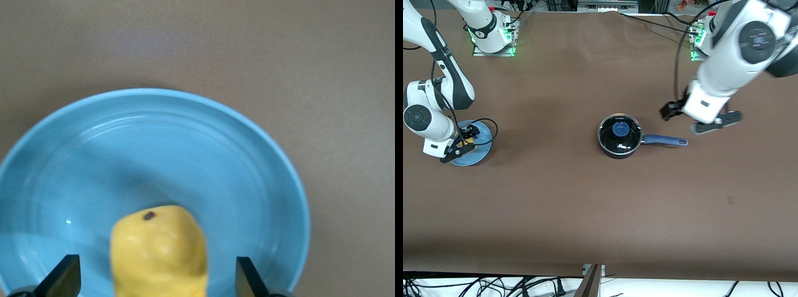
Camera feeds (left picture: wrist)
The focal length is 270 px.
Distance of the yellow potato at (159, 264) from the gripper fingertips, in centimeters? Format: JSON
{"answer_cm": 2.3}
